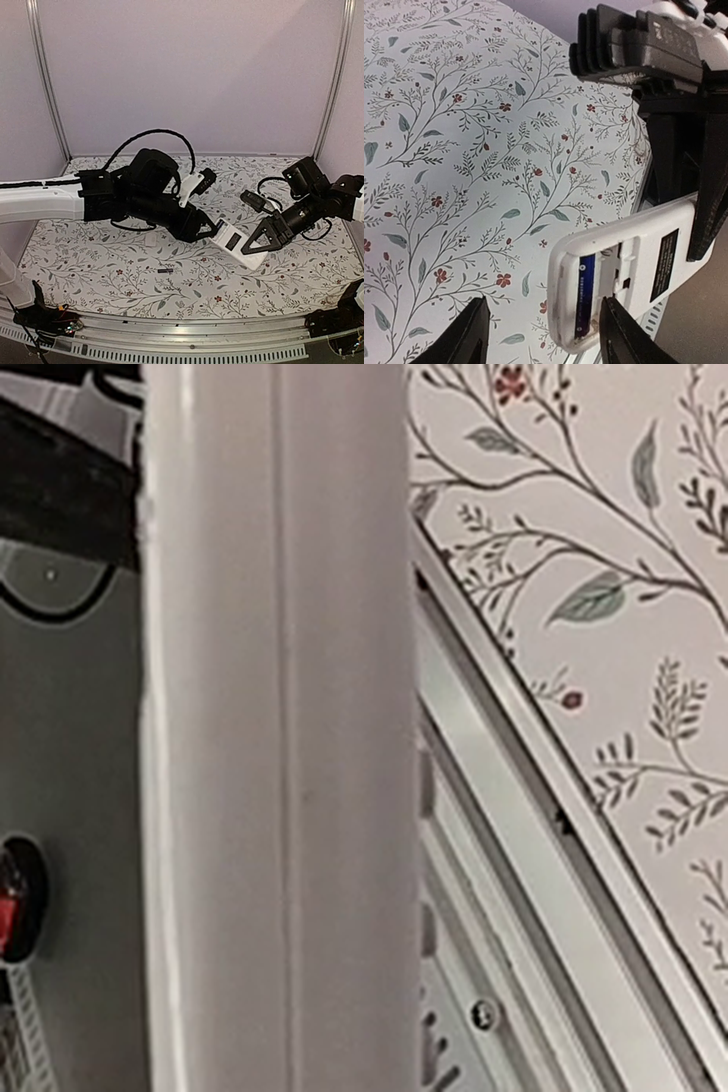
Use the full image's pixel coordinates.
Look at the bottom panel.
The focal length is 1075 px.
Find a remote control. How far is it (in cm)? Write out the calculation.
Pixel: (271, 798)
Endpoints: (142, 865), (418, 862)
Span in pixels = sqrt((418 - 142)^2 + (865 - 862)^2) = 276 px
Actual span ≈ 1.6 cm
Depth = focal length * actual span / span in pixels = 1075 * 1.6 / 276 = 6.2 cm
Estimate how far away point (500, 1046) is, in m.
0.35
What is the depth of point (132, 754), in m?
0.61
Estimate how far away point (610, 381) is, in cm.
32.6
